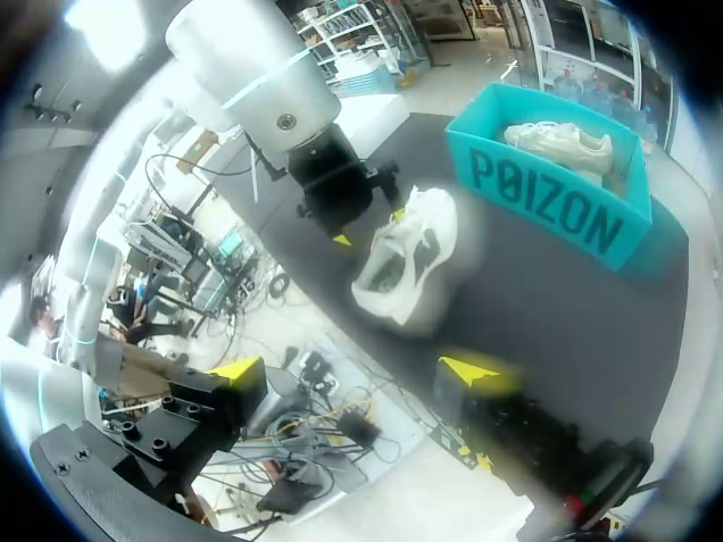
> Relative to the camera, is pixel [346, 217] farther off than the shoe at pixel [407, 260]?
nope
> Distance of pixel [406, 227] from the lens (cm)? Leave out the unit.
39.5
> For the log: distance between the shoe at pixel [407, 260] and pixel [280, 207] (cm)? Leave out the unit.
58.9
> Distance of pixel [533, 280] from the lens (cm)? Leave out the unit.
34.2
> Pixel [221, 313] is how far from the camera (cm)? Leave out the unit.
193.0
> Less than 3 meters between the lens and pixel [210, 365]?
yep
